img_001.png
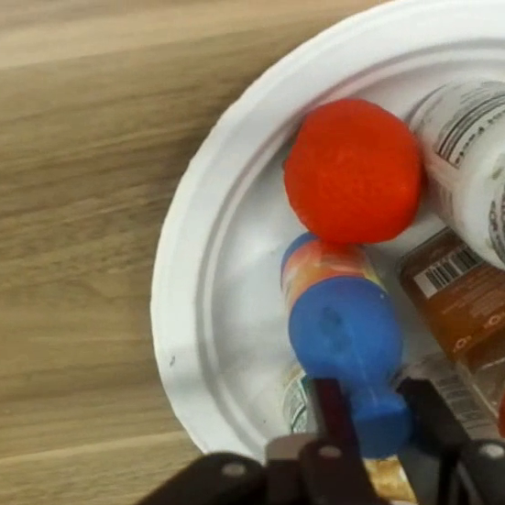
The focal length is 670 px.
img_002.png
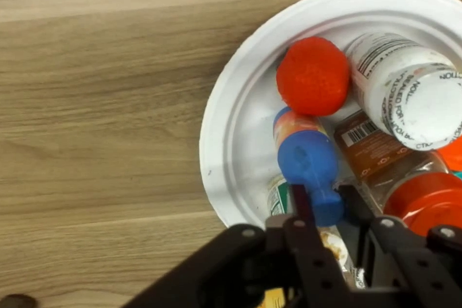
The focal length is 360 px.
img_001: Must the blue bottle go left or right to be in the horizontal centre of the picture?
left
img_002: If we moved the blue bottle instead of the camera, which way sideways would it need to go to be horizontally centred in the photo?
left
